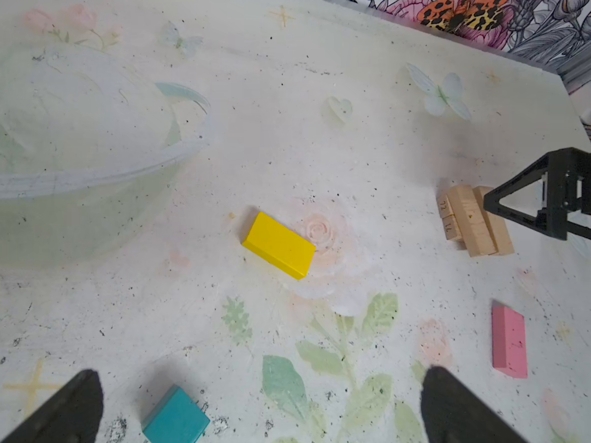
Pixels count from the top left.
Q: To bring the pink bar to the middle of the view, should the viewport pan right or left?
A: Right
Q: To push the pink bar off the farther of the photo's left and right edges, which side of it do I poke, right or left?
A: Right
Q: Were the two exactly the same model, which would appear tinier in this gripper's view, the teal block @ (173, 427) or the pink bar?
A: The pink bar
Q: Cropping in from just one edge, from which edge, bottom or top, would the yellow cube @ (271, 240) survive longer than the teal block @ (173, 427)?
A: Bottom
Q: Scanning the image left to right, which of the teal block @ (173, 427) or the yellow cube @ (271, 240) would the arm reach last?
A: The yellow cube
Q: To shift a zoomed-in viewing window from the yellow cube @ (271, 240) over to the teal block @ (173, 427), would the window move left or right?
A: Left
